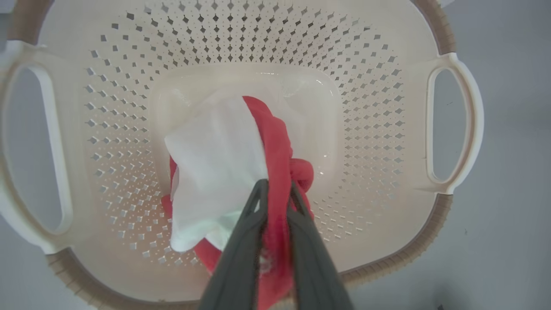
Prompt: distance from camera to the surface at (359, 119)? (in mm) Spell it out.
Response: two hundred nine millimetres

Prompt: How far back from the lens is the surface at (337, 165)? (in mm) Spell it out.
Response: two hundred thirty millimetres

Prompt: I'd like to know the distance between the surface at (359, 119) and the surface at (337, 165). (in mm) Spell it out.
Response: fifty-three millimetres

